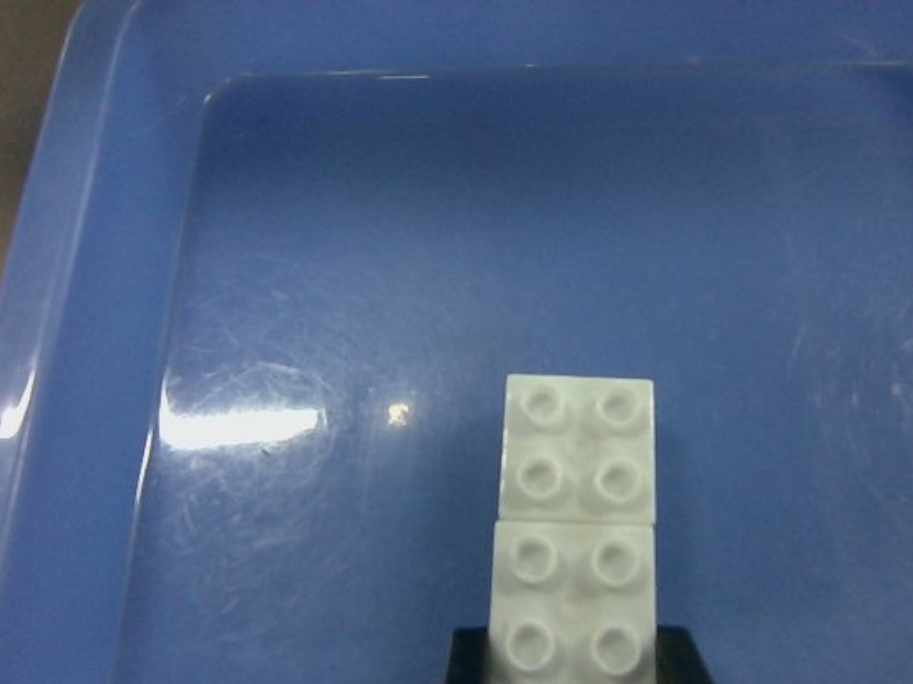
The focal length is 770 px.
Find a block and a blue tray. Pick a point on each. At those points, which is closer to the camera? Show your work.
Block: pixel (578, 432), depth ≈ 16.2 cm
Blue tray: pixel (307, 216), depth ≈ 20.8 cm
Comparison: 16.2 < 20.8
Closer to the camera: block
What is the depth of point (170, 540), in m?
0.175
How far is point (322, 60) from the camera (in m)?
0.223
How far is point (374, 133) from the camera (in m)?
0.218
